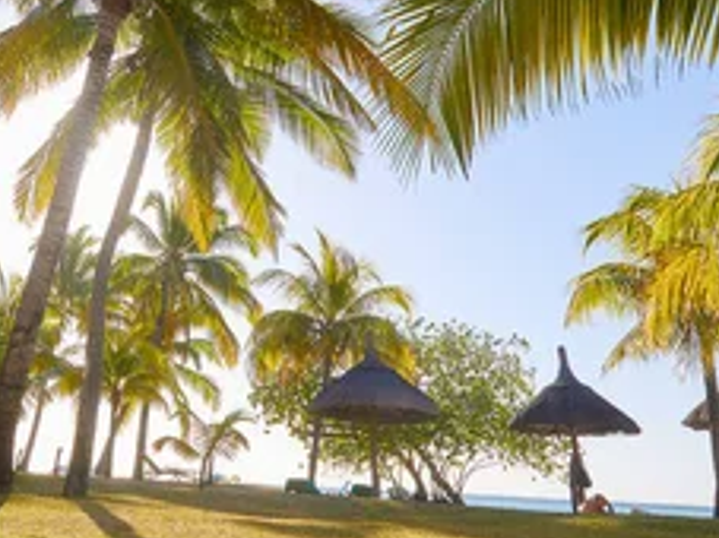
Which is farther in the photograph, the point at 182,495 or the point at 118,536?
the point at 182,495

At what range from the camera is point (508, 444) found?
3512cm

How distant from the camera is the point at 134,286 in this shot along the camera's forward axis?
2639cm

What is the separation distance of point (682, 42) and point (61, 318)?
26382 millimetres

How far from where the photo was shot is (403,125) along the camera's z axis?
202 inches

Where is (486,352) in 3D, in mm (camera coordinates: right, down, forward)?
(4462, 2975, 35904)

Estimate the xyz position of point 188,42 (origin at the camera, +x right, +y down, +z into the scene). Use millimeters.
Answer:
(-2418, -3197, 11682)

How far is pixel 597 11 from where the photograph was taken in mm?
3711

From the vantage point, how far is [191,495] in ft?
47.9

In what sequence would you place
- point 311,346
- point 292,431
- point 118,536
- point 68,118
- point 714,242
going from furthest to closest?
point 292,431 > point 311,346 > point 68,118 > point 714,242 > point 118,536

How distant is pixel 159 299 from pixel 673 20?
2373 centimetres

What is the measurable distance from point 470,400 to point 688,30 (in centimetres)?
3176

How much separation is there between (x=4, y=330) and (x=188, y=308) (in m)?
5.64

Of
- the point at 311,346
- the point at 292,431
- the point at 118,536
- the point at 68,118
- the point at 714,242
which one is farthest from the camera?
the point at 292,431

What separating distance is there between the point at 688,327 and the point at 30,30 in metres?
17.2

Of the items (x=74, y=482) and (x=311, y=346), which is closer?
(x=74, y=482)

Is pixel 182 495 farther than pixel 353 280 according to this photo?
No

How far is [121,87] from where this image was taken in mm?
13190

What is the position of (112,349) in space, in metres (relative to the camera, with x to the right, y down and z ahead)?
(-7.11, 2.30, 24.30)

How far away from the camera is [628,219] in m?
15.2

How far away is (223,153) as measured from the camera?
11.7 metres

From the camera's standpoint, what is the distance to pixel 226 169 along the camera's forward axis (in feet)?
40.0

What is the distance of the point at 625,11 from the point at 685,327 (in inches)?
769
